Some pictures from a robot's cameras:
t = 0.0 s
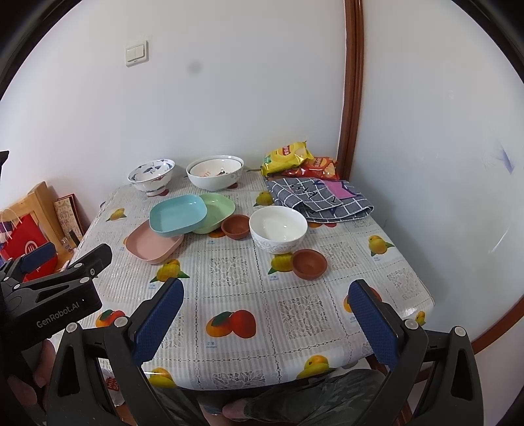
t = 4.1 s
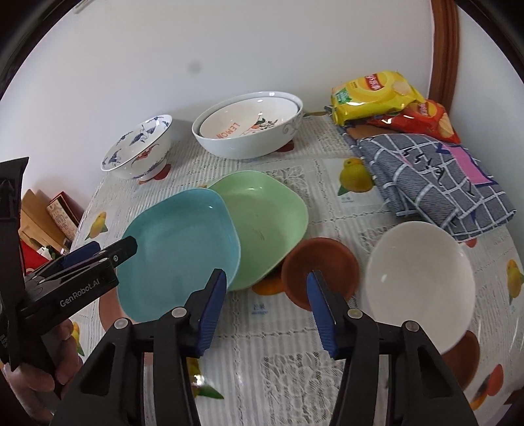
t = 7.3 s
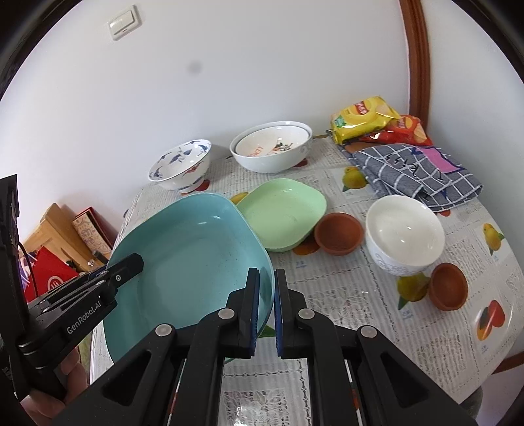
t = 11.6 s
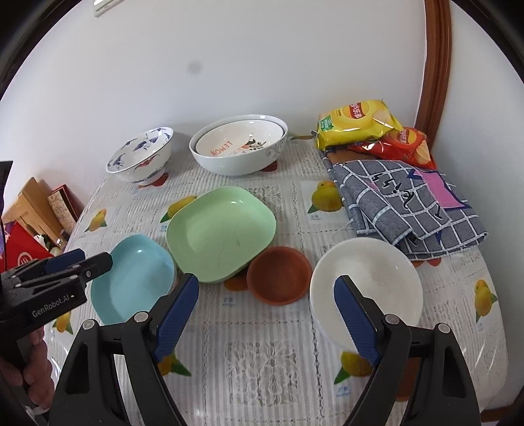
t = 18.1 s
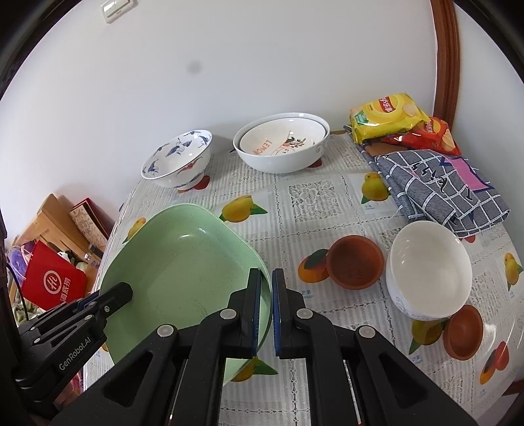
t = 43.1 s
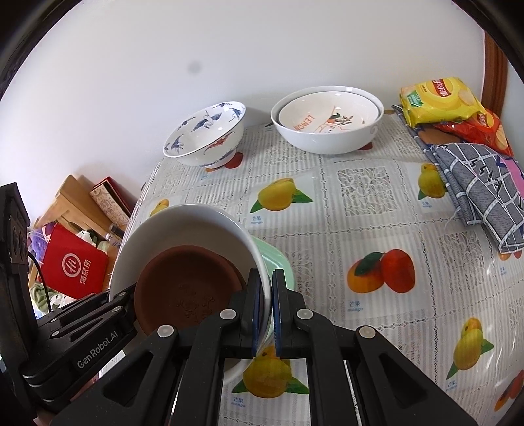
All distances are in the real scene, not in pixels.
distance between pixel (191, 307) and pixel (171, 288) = 1.8 cm
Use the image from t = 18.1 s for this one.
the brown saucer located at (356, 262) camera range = 24.0 cm
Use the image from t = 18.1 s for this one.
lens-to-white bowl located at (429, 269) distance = 20.0 cm
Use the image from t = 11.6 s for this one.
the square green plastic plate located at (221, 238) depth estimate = 29.0 cm
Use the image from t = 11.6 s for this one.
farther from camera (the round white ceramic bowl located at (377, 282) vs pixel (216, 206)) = pixel (216, 206)
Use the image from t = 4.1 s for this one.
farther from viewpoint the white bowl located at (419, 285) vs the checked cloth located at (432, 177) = the checked cloth
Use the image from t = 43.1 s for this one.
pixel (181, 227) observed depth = 14.1 cm
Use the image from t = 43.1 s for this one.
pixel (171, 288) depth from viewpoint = 11.9 cm
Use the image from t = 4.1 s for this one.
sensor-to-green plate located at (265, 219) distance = 25.2 cm
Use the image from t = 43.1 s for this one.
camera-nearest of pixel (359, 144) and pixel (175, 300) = pixel (175, 300)
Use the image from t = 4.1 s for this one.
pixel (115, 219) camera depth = 31.2 cm
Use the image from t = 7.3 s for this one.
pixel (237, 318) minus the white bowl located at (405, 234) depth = -17.7 cm
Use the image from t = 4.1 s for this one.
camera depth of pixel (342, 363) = 14.6 cm
